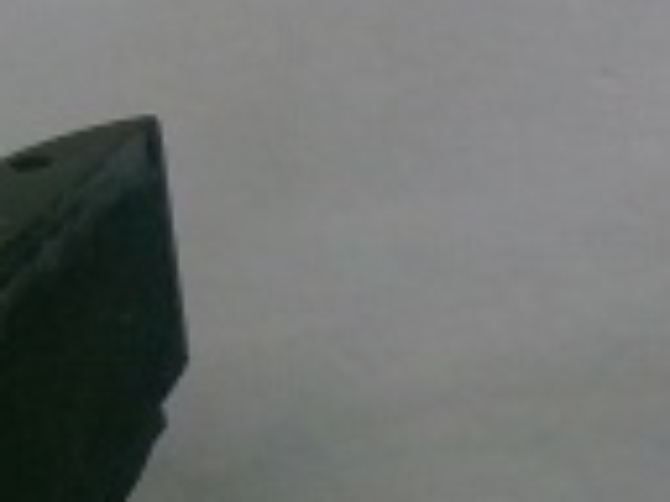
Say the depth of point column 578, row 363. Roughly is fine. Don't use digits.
Twelve centimetres
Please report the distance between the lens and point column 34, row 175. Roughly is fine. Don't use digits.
Nine centimetres
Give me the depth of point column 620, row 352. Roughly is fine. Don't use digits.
Twelve centimetres
